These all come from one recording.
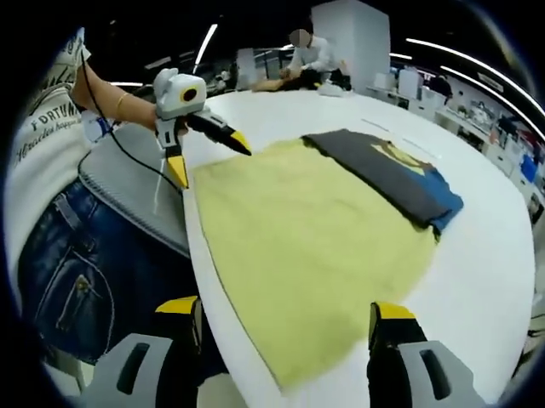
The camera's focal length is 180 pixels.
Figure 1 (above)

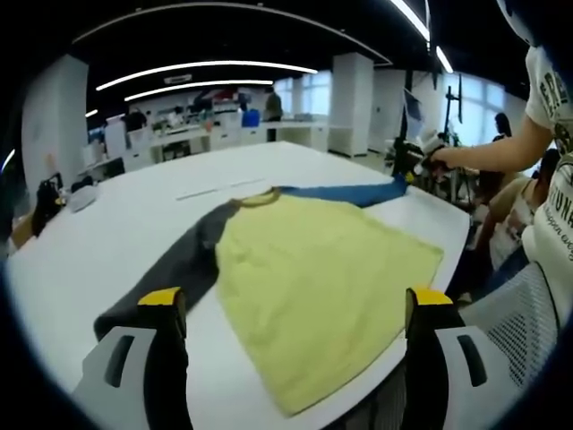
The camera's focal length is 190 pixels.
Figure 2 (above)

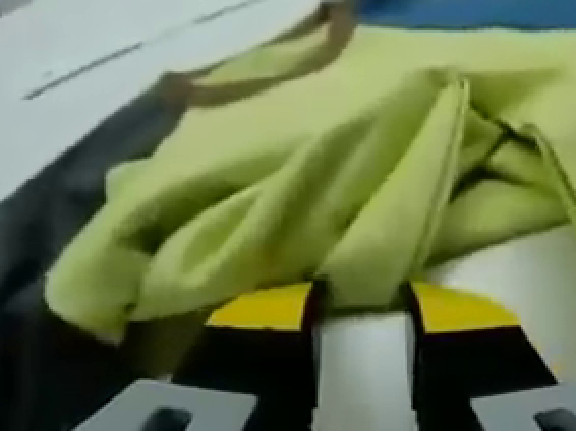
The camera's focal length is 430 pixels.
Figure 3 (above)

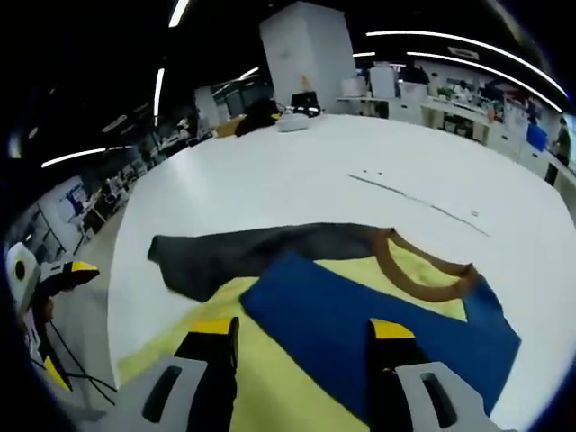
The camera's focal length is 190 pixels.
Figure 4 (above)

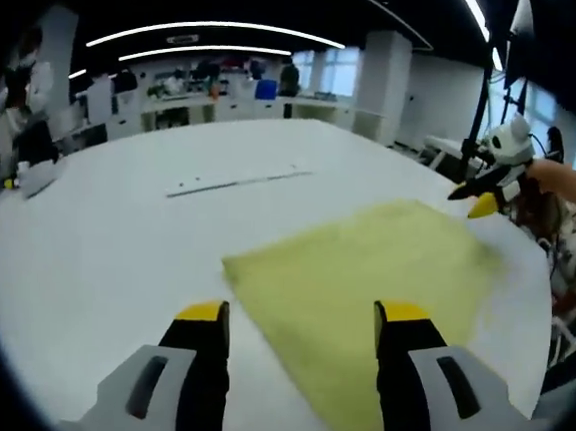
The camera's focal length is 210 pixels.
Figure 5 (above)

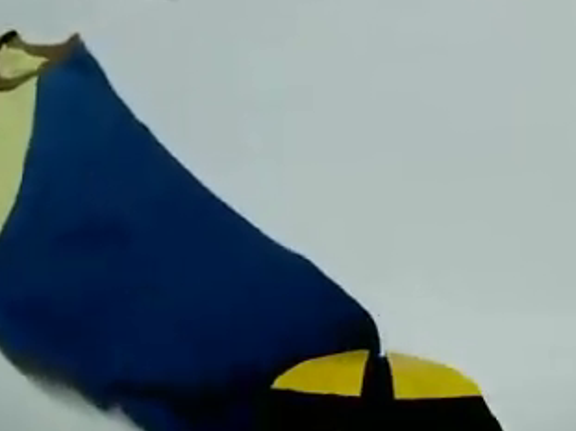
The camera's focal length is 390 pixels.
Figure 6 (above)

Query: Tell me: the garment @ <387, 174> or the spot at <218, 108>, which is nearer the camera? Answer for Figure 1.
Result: the garment @ <387, 174>
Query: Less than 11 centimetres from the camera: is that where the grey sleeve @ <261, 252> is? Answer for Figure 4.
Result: Nope.
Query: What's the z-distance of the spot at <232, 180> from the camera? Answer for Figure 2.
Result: About 60.2 centimetres from the camera.
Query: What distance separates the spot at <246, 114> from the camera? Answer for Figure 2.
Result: The depth is 252.5 centimetres.
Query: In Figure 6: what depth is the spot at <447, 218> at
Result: Maybe 18.6 centimetres.
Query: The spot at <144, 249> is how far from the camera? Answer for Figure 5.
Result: 20.9 centimetres.
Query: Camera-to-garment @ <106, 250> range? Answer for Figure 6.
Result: Approximately 17.1 centimetres.
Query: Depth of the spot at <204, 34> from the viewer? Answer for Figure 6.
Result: Maybe 28.1 centimetres.
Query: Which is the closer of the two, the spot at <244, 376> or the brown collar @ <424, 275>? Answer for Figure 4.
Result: The spot at <244, 376>, I think.
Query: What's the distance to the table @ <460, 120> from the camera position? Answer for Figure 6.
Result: Estimated at 22.4 centimetres.
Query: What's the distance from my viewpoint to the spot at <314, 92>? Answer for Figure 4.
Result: The camera is 216.2 centimetres from the spot at <314, 92>.
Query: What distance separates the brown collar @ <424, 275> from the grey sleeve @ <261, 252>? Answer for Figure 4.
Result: Roughly 20.3 centimetres in a straight line.
